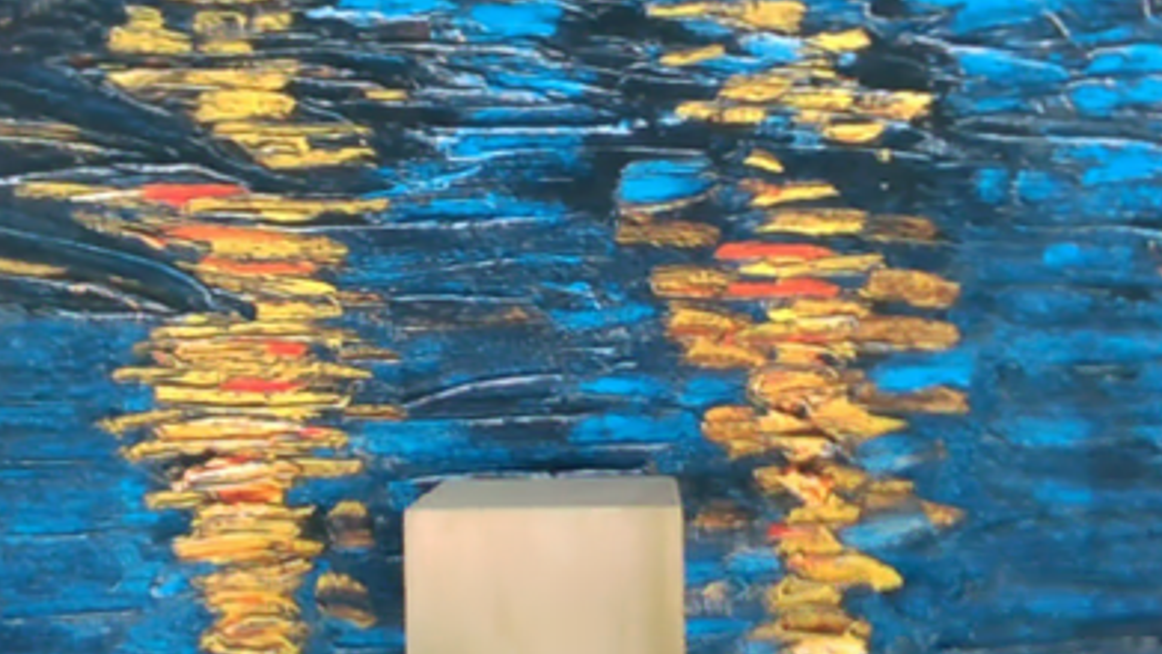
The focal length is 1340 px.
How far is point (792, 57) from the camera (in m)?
0.331
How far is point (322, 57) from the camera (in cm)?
33.8
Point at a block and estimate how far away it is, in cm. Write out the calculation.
Location: (545, 646)
Endpoints: (408, 609), (682, 602)
Size in pixels = √((682 - 408)² + (609 - 602)²) = 274 px
True size ≈ 5.7 cm
Depth = focal length × true size / size in pixels = 1340 × 5.7 / 274 = 27.9 cm
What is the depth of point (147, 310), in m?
0.342
